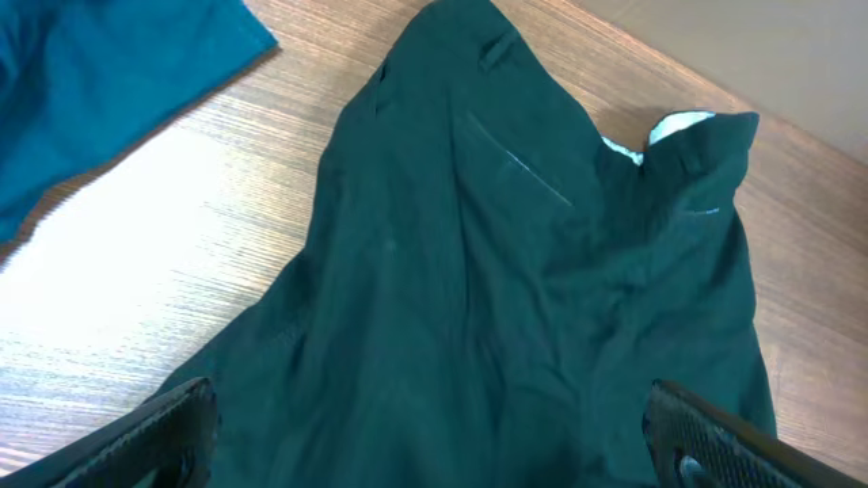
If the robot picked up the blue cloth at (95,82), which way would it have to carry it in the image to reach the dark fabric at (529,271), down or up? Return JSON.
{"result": "down"}
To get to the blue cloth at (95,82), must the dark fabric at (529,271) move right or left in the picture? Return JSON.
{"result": "left"}
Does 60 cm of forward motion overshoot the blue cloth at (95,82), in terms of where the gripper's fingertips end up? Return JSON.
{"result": true}
